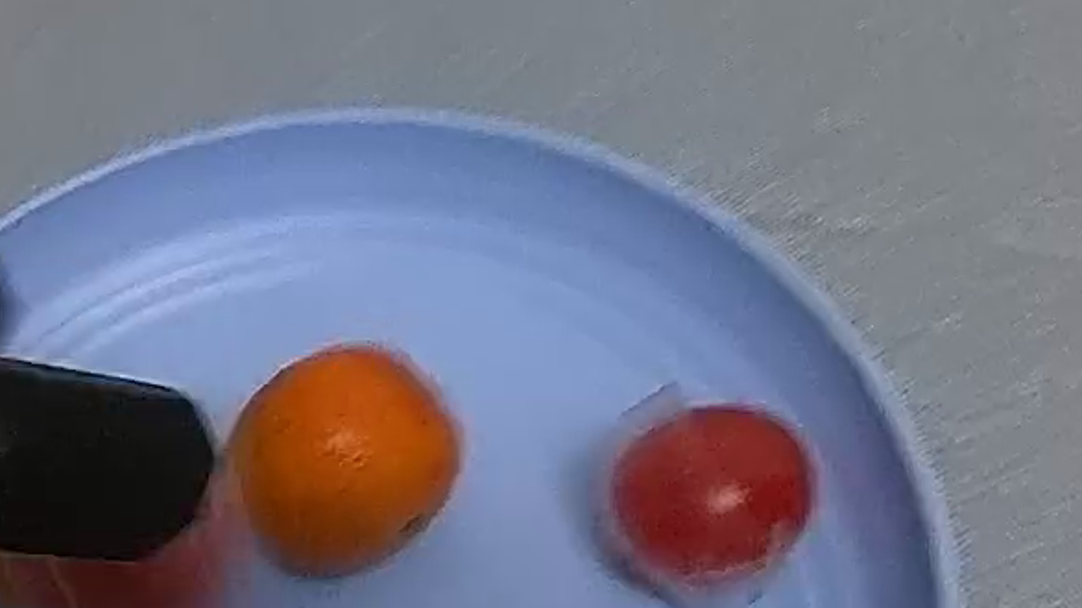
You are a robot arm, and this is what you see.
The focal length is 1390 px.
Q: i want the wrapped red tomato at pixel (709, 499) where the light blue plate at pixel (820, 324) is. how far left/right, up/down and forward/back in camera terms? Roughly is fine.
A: Right 2cm / up 3cm / forward 1cm.
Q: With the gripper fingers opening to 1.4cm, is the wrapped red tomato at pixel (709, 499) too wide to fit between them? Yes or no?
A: Yes.
